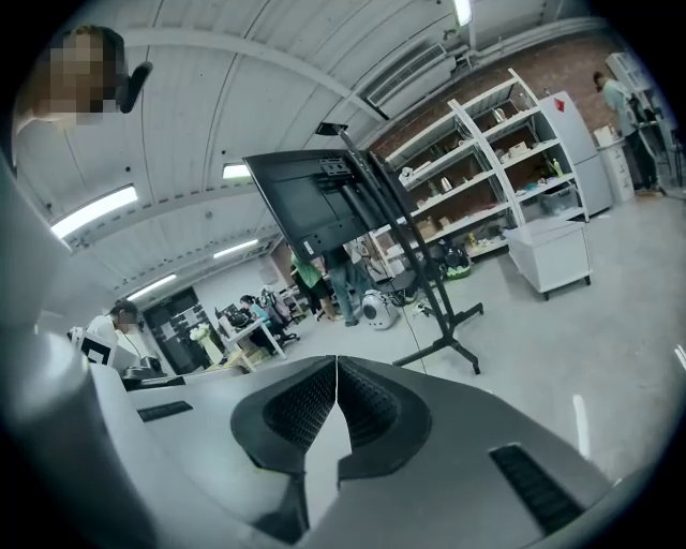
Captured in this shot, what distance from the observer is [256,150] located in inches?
73.55

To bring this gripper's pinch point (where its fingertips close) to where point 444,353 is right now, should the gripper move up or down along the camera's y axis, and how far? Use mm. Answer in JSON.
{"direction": "down", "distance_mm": 497}

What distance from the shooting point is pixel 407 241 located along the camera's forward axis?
0.896 m

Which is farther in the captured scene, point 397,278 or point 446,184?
point 446,184

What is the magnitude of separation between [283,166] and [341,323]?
2.424 meters

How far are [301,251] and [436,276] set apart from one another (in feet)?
3.025

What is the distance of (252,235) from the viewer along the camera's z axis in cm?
426.7

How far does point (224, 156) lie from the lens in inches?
63.33

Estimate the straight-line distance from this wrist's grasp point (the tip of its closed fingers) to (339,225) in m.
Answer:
0.761

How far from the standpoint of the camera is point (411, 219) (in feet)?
3.303

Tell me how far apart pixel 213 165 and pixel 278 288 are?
413.7 centimetres

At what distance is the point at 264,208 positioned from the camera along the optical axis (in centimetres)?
354.9

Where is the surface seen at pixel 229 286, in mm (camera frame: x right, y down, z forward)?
(-3286, 290, 4453)

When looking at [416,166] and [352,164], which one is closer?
[352,164]

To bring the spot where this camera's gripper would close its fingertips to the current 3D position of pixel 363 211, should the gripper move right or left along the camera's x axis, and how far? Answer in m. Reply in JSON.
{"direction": "right", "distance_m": 0.158}

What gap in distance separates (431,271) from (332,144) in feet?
9.800

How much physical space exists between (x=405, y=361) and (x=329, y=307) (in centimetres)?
201.7

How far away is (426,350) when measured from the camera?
1.006m

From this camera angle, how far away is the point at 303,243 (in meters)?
0.721

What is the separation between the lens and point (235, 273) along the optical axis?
4.608 metres

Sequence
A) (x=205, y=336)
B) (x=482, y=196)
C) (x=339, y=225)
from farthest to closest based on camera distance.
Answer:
(x=482, y=196) > (x=205, y=336) > (x=339, y=225)

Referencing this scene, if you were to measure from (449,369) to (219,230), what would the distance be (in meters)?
4.513

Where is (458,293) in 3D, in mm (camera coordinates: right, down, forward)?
(1345, 179, 1582)

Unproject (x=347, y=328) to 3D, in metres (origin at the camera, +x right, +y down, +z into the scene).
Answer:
(0.148, 0.767, 2.371)

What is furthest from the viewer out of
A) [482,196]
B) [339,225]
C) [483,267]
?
[482,196]

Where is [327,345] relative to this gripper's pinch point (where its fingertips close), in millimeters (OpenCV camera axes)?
(-138, 901, 2066)

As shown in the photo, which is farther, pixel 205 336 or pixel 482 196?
pixel 482 196
